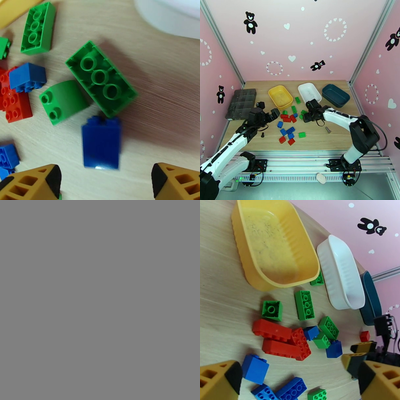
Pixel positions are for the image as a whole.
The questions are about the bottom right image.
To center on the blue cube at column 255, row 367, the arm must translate left.
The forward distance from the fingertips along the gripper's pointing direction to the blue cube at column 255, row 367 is 6.2 centimetres.
